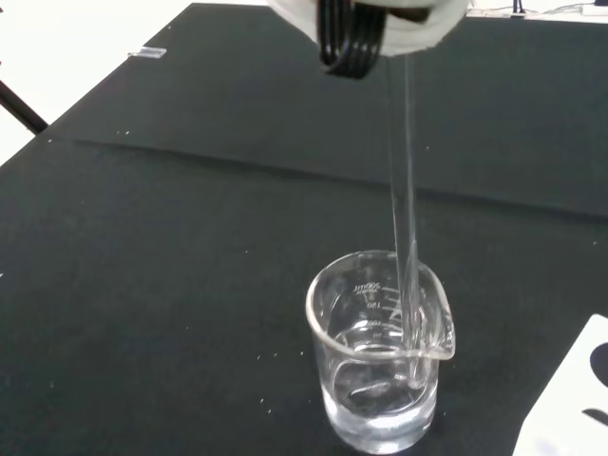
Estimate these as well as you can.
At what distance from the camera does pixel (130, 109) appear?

62.6 cm

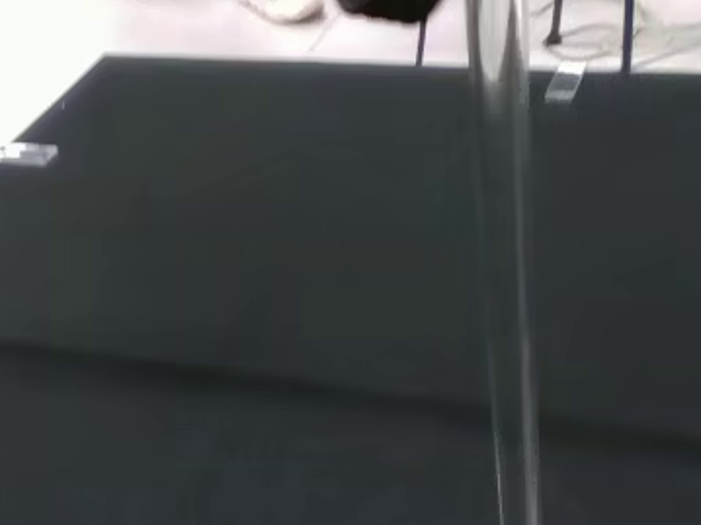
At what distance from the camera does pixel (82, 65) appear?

278.1 cm

